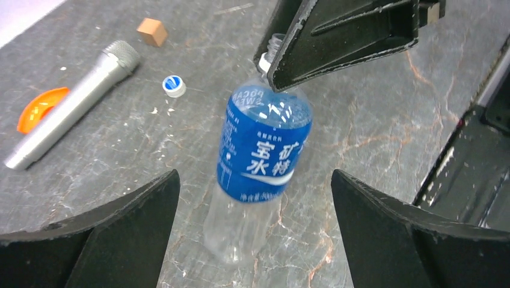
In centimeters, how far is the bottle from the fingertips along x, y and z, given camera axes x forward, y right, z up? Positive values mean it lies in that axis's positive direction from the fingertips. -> 0.9, 0.8, 3.5
